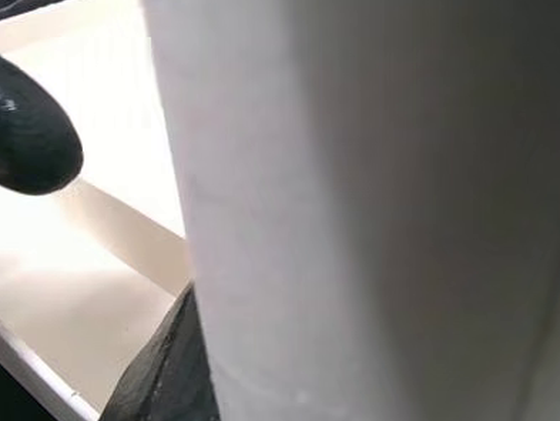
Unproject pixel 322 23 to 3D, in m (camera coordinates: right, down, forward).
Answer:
(0.004, -0.016, 0.048)

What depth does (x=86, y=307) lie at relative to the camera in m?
0.194

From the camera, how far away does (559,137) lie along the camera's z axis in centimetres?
4.6

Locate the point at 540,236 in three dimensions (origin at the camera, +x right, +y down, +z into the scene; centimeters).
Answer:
(2.4, 0.2, 5.0)

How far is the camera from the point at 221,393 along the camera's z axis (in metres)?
0.064

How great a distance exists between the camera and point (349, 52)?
4.8 cm

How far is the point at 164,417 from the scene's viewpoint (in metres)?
0.061

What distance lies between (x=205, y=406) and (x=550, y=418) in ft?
0.119

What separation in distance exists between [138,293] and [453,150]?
0.547 ft

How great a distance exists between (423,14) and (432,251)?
21mm

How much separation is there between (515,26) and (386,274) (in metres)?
0.025

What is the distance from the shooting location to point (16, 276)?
208 mm

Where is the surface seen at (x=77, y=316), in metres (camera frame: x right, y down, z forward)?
(-0.064, 0.033, 0.191)

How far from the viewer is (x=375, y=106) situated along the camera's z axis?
48 millimetres

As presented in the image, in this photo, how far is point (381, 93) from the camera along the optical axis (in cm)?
4.8

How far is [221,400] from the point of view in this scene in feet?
0.208
